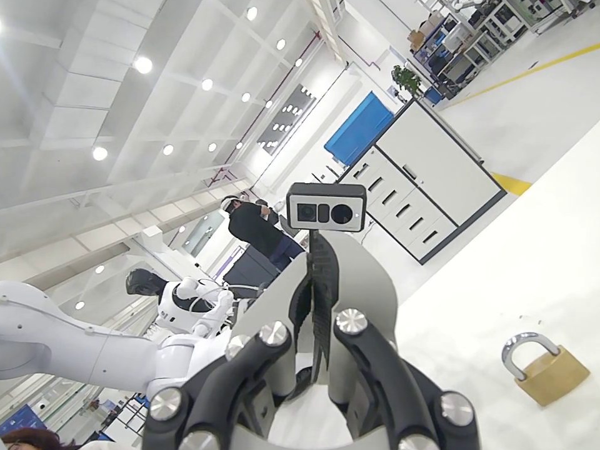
Operator: Estimate the padlock at column 552, row 375's real width, not how big it looks in the image.
Robot: Probably around 0.042 m.
Operator: how long the padlock at column 552, row 375 is?
Robot: It's 0.059 m long.
Operator: I'd like the distance from the camera to the padlock at column 552, row 375.
Robot: Roughly 0.218 m.
